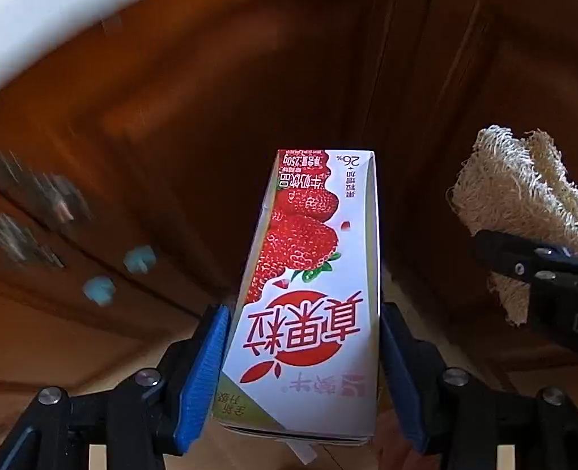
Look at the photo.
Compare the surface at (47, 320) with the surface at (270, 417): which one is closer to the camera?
The surface at (270, 417).

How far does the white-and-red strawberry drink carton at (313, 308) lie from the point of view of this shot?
11.5 cm or so.

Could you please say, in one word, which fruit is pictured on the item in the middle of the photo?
Strawberry

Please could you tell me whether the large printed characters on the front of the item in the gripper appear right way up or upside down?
Upside down

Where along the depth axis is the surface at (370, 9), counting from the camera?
It's about 26.1 cm away.

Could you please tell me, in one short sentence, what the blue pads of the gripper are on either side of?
The blue pads are on either side of a white-and-red drink carton.

